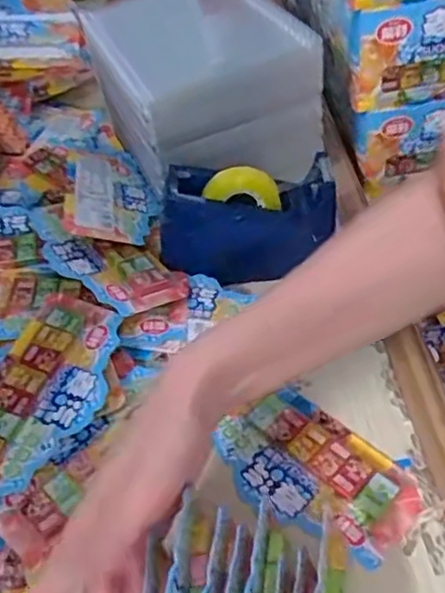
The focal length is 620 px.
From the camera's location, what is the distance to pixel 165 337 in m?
0.46

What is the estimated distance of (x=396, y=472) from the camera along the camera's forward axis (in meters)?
0.39

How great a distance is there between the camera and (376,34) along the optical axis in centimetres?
48.7

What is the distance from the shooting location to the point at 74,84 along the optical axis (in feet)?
2.26

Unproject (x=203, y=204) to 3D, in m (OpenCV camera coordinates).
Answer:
(-0.014, -0.067, 0.455)

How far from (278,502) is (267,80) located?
1.021 feet

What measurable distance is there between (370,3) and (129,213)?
244 millimetres

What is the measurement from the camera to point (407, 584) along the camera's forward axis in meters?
0.34

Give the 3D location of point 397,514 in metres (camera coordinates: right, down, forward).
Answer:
(0.102, 0.127, 0.368)

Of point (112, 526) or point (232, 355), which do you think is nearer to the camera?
point (112, 526)

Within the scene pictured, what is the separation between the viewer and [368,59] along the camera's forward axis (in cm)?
50.3

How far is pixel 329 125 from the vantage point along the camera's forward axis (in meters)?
0.53

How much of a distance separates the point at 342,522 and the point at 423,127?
0.35 m

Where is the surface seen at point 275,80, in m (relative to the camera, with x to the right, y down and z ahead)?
(0.041, -0.169, 0.488)

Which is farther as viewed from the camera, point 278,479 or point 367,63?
point 367,63

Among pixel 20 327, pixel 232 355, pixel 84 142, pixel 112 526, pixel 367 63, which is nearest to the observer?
pixel 112 526

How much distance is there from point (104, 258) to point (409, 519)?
0.28 metres

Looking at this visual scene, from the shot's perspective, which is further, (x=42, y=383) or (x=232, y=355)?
(x=42, y=383)

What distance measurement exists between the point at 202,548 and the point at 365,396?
168 millimetres

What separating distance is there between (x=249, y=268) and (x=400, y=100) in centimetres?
19.7

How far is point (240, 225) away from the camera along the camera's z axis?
47.0 cm

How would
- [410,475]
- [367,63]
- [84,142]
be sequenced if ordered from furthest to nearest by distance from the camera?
[84,142], [367,63], [410,475]

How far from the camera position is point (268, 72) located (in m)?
0.48
